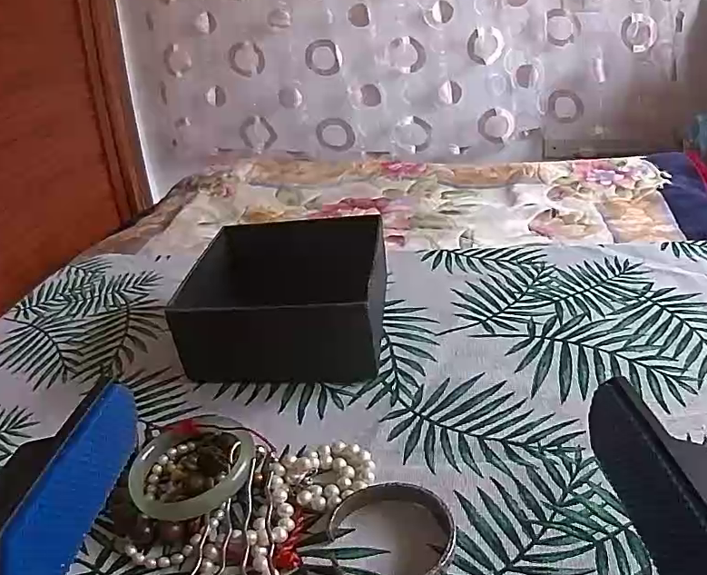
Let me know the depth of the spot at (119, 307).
It's 46.1 cm away.
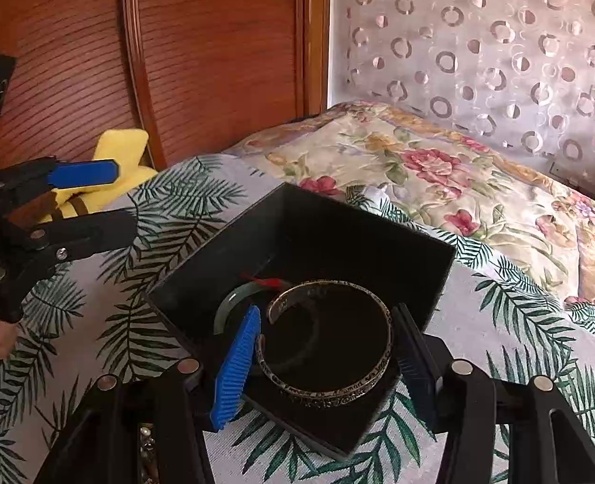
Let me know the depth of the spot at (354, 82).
It's 191.6 cm away.
